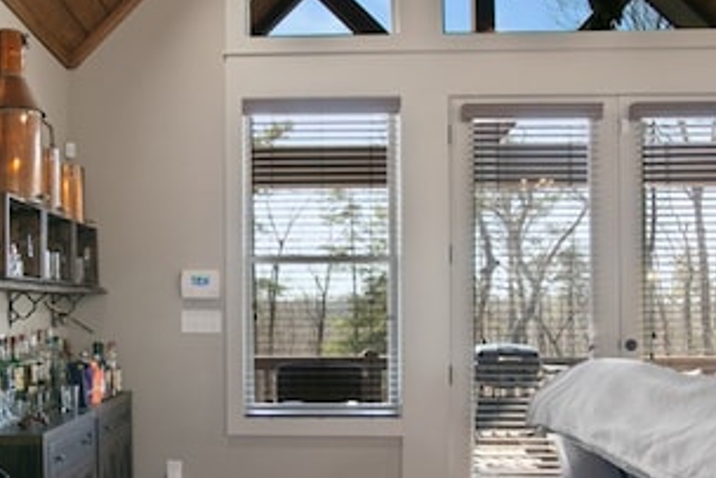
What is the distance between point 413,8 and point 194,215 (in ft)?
5.51

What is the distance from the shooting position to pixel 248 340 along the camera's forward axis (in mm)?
3996

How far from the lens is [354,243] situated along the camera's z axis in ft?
13.6

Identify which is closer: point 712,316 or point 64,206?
point 64,206

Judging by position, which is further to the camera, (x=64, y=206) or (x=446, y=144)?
(x=446, y=144)

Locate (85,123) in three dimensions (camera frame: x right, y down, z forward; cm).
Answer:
(-156, -66, 397)

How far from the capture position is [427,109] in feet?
13.7

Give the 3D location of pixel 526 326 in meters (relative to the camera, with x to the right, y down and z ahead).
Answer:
(0.90, 0.50, 4.19)

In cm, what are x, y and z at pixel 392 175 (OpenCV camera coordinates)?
(16, -34, 418)

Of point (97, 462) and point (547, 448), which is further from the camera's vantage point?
point (547, 448)

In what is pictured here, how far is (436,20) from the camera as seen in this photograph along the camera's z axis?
168 inches

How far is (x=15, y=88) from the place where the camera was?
277cm

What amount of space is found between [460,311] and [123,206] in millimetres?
1982

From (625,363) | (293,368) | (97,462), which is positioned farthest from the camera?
(293,368)

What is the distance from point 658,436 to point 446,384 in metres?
2.06

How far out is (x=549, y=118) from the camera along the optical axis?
4.32m

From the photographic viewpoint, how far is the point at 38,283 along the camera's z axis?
2.77 metres

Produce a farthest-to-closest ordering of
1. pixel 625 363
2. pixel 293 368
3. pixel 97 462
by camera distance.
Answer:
pixel 293 368
pixel 97 462
pixel 625 363

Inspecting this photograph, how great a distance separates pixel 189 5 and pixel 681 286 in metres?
3.15

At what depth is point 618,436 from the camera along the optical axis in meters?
2.21

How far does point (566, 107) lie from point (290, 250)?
1709mm

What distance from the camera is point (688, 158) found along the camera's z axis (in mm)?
4392

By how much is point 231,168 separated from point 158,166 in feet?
1.37
